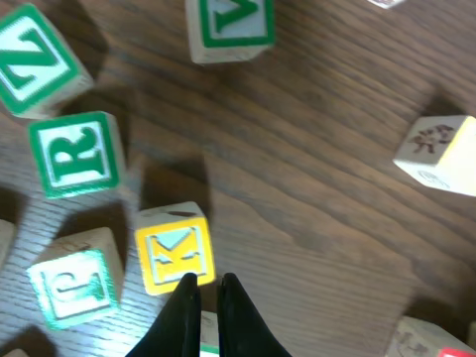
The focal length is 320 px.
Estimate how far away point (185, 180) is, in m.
0.162
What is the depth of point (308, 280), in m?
0.183
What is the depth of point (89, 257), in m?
0.129
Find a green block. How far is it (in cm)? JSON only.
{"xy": [75, 140], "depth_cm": 12.1}
